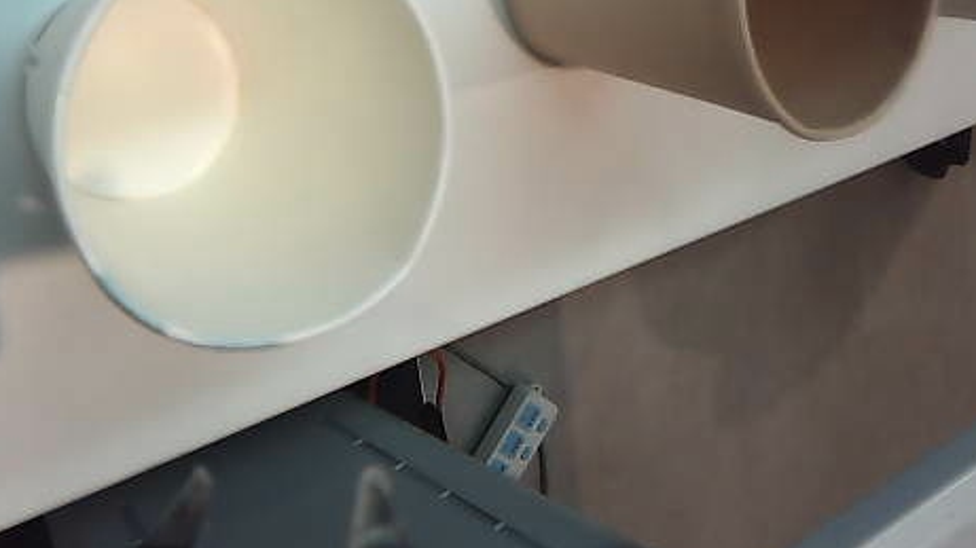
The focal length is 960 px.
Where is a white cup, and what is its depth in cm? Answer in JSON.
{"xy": [238, 102], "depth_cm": 25.2}
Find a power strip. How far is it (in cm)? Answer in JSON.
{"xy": [523, 419], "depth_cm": 127.6}
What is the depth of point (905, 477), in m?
0.484
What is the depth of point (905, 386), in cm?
183.2
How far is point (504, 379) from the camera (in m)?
1.313
